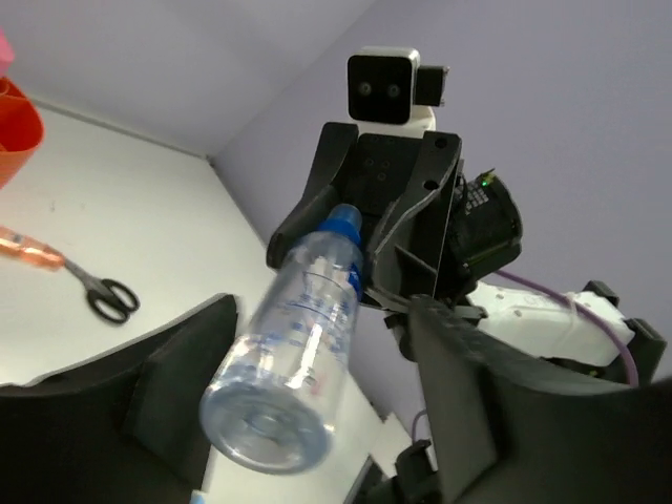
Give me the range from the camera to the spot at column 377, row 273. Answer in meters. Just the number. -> 0.156
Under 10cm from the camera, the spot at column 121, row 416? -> Yes
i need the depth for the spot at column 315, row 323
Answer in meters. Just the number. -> 0.109
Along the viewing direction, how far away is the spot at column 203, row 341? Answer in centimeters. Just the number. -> 11.0
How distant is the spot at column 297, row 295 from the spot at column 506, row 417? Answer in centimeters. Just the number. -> 6.9
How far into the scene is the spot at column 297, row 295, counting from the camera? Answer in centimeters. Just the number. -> 12.0
